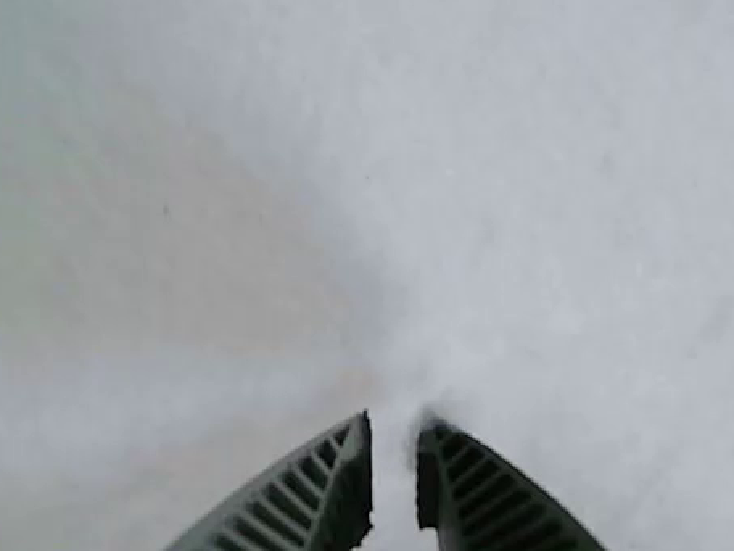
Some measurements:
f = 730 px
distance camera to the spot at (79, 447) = 5.9in
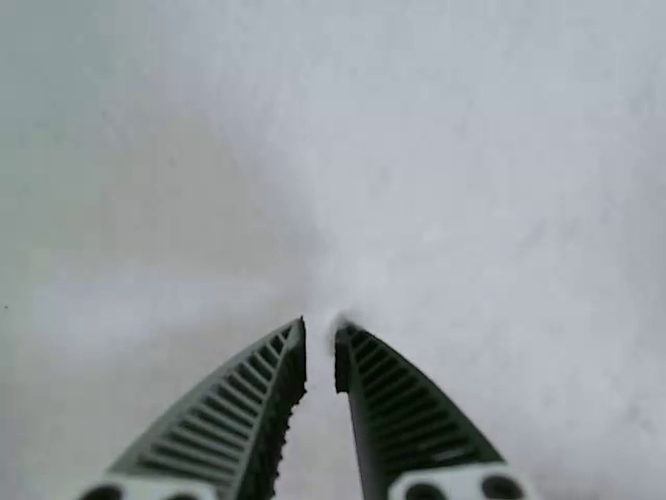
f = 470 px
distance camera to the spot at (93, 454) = 6.0in
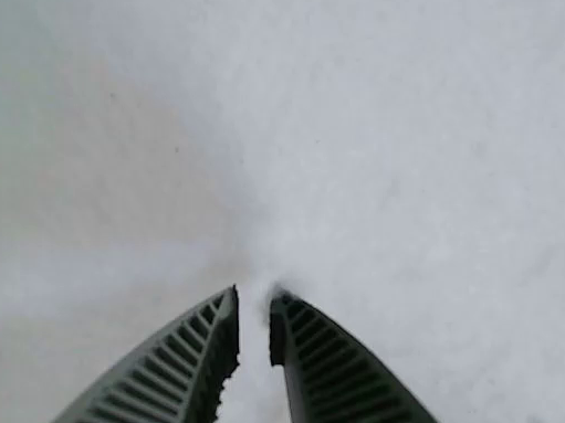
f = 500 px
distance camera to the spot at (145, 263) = 5.4in
